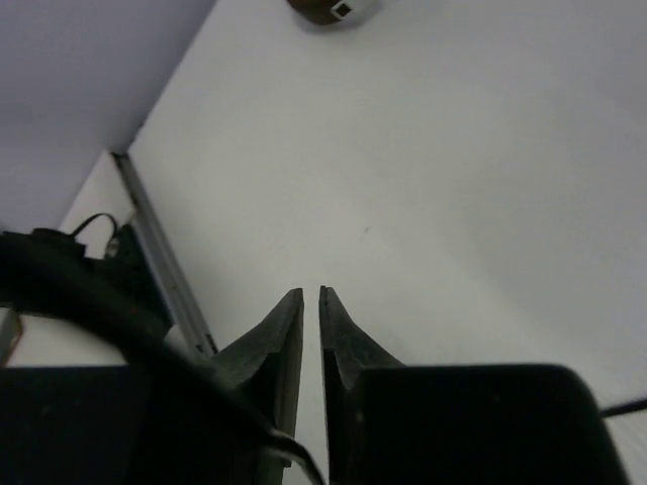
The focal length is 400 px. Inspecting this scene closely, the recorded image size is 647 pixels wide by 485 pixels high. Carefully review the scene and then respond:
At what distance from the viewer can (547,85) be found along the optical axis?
0.249m

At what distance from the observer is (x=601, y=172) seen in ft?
0.727

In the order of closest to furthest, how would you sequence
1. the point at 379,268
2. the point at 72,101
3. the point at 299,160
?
the point at 379,268, the point at 299,160, the point at 72,101

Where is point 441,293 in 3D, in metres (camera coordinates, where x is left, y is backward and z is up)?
(-0.076, -0.263, -0.032)

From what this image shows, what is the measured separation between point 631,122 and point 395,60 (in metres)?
0.178

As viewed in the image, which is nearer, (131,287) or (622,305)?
(622,305)

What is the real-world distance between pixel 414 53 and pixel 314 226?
162 mm

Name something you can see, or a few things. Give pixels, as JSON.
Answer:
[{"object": "thin cable", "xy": [295, 447]}, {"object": "headband", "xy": [81, 293]}]

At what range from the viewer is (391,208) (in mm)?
300

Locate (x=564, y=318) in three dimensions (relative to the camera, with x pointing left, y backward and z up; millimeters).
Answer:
(-131, -217, -40)

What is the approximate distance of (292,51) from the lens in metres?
0.415

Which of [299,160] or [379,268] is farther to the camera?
[299,160]

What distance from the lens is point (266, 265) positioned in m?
0.372

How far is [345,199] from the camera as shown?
330 mm

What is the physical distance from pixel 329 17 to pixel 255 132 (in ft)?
0.437

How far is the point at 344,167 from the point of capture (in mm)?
338

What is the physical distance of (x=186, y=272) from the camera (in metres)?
0.448

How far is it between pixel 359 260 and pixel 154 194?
34.9 cm
